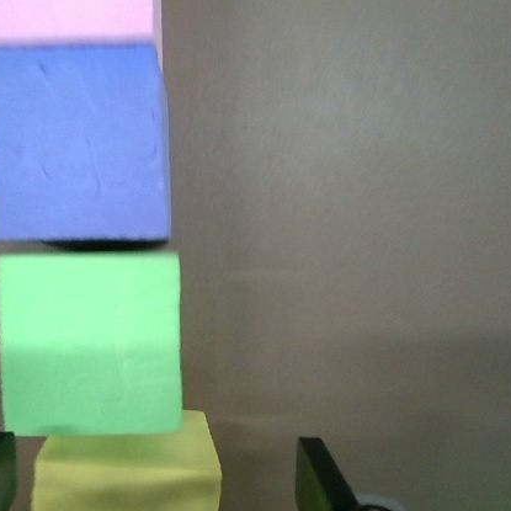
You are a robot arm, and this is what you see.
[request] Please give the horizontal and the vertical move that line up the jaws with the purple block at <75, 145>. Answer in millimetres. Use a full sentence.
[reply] Before approaching the purple block at <75, 145>, the arm must first move 23 mm left and 104 mm up.
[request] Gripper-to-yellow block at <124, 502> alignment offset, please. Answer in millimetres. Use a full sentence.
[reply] Aiming the tool tip at the yellow block at <124, 502> without moving forward requires 9 mm left and 7 mm down.
